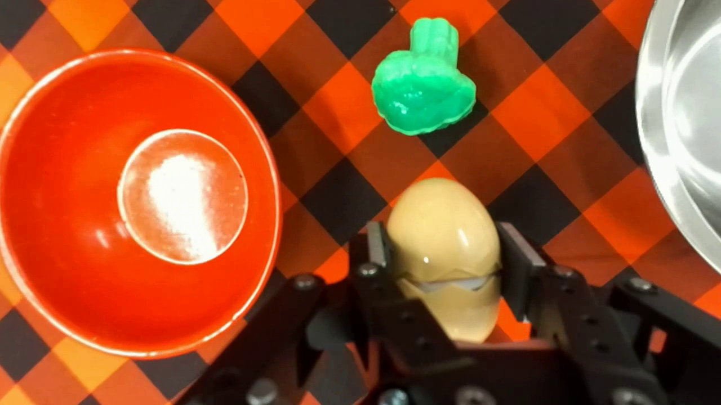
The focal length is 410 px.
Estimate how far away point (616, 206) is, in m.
0.238
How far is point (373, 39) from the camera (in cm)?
24.5
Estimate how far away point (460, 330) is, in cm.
14.7
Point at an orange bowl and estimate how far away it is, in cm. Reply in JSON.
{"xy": [61, 197], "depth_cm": 24.7}
